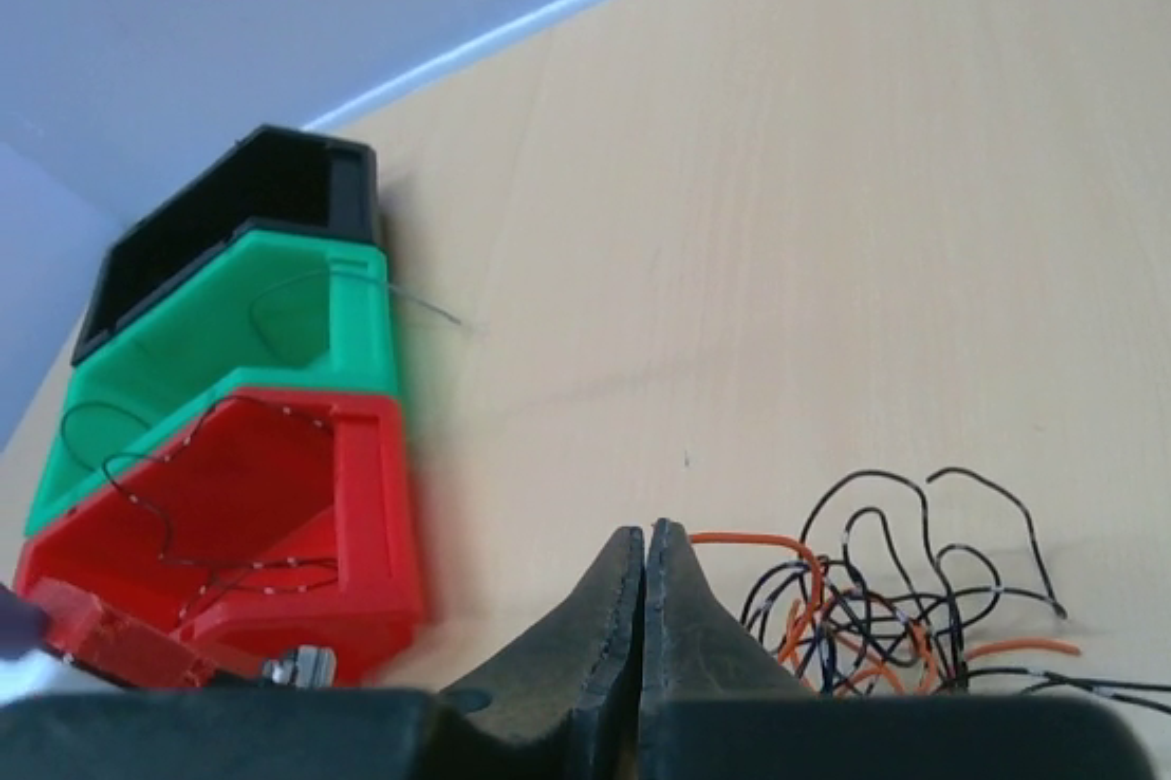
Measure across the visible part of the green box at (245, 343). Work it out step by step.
Actual span ≈ 18.2 cm
Opposite edges: (64, 413), (388, 289)
Span in the image = √((388 - 64)² + (413 - 289)²) = 347 px
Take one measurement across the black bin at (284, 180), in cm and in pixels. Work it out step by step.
Actual span ≈ 18.6 cm
Opposite edges: (100, 273), (374, 163)
Span in the image = √((374 - 100)² + (273 - 163)²) = 295 px
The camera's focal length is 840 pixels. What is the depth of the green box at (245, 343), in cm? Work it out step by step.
Depth = focal length × actual span / span in the image = 840 × 18.2 / 347 = 44.1 cm
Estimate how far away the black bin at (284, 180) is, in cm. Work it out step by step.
Depth = focal length × actual span / span in the image = 840 × 18.6 / 295 = 53.0 cm
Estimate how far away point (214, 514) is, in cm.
38.5
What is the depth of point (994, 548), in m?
0.24
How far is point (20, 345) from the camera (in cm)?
74.2
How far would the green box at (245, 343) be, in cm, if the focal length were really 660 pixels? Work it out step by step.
Depth = focal length × actual span / span in the image = 660 × 18.2 / 347 = 34.6 cm
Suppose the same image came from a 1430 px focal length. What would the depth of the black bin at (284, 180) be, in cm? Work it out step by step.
Depth = focal length × actual span / span in the image = 1430 × 18.6 / 295 = 90.2 cm
